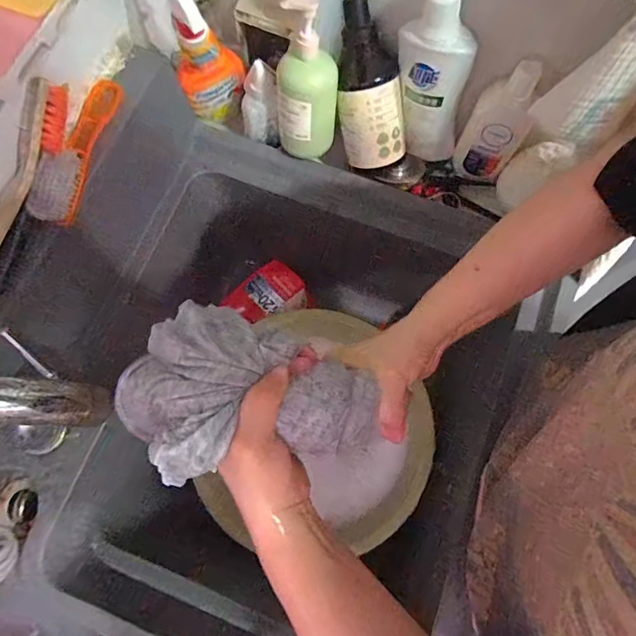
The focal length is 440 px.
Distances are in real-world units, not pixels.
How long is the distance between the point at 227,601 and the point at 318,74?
2.079ft

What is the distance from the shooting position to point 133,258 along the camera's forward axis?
620 mm

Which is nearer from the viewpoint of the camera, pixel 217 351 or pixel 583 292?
pixel 217 351

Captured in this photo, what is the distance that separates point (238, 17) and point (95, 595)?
2.359 ft

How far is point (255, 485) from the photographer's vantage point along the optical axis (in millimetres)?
286

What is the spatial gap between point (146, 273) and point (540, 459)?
0.545m

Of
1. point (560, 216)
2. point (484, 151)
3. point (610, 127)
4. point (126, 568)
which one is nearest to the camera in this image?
point (560, 216)

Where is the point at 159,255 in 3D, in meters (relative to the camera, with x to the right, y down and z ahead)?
(-0.235, -0.092, 0.649)

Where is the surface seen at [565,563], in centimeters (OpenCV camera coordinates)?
(14.8, 14.7, 26.2)

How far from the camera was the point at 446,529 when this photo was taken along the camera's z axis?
559 millimetres

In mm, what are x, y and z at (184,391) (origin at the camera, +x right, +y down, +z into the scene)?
(-89, 49, 291)

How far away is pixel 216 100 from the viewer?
642mm

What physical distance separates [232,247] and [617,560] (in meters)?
0.623

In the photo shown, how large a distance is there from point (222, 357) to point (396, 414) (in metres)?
0.145

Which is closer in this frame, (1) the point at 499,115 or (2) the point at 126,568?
(2) the point at 126,568

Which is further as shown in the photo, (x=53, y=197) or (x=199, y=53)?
(x=199, y=53)

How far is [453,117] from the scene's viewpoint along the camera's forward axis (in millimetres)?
582

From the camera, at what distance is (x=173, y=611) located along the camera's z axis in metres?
0.463

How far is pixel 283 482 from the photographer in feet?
0.978

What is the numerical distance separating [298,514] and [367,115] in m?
0.488

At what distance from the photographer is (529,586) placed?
0.297 meters

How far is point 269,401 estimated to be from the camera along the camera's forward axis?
29.8 cm

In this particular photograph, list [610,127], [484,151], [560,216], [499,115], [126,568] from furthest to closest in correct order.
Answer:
[484,151] → [499,115] → [126,568] → [610,127] → [560,216]
